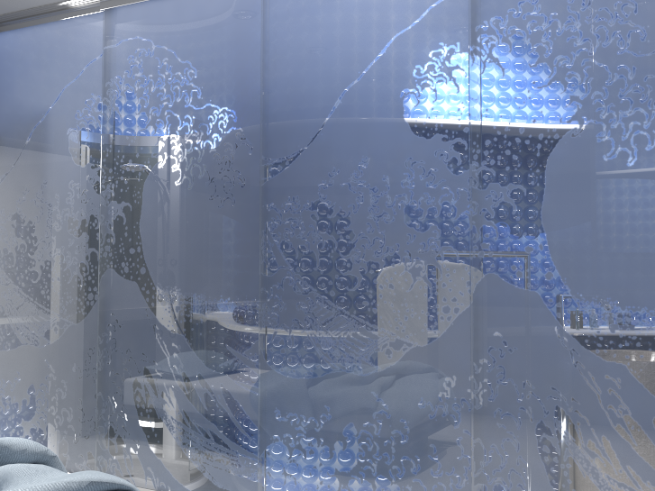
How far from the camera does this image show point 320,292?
12.2 ft

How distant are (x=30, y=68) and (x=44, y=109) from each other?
29cm

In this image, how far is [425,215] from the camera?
3482 mm

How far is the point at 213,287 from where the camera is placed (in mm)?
4016

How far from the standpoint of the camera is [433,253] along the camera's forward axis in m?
3.46

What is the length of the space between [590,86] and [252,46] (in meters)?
1.65

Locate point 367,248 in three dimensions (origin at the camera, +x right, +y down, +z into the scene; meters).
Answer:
(0.18, 0.01, 3.61)

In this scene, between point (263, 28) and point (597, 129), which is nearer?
point (597, 129)

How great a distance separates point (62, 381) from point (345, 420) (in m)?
1.82

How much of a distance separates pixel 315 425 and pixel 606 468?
1263mm

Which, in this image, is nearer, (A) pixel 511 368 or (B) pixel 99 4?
(A) pixel 511 368

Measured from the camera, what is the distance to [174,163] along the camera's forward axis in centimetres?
415

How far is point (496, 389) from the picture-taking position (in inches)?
130

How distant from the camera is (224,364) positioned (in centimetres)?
397

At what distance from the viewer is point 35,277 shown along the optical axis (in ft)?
15.2

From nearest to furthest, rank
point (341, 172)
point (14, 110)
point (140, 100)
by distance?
point (341, 172) < point (140, 100) < point (14, 110)

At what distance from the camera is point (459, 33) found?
11.3ft

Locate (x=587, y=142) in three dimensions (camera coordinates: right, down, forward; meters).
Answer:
(1.01, -0.40, 3.15)

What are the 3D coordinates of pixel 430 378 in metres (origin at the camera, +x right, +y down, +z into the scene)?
(0.44, 0.57, 3.46)

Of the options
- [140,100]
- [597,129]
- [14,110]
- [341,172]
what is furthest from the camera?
[14,110]

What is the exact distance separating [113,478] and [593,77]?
7.69 feet

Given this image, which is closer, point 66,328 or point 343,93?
point 343,93

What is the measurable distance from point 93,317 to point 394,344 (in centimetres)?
183
